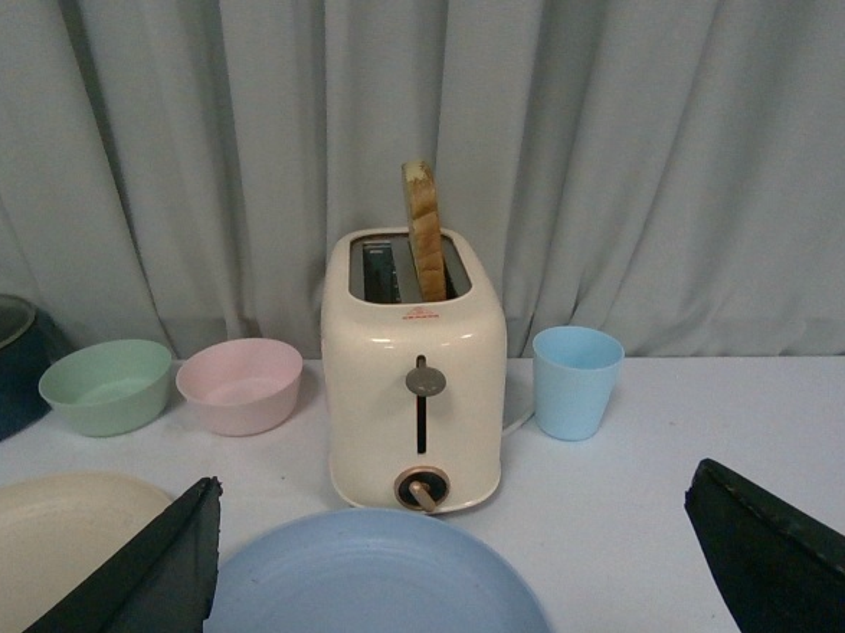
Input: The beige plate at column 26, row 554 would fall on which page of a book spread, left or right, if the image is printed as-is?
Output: left
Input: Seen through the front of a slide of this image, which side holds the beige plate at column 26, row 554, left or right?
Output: left
